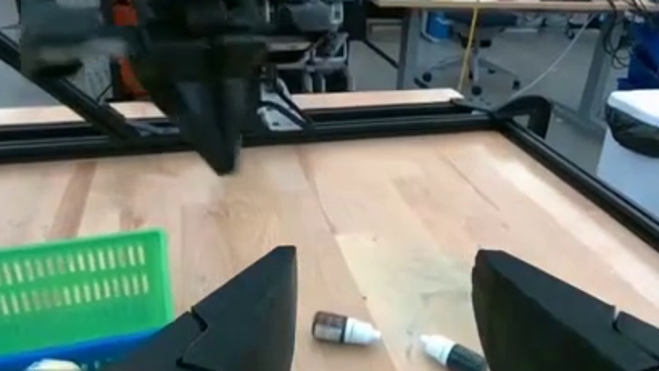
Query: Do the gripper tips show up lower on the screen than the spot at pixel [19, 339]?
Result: No
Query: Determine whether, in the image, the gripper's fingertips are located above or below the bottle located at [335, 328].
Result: Above
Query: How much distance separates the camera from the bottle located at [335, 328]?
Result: Around 14.8 inches
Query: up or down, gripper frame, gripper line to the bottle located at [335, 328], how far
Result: Down: 7.0 inches
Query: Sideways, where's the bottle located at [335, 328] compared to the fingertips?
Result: Left: 0.4 inches
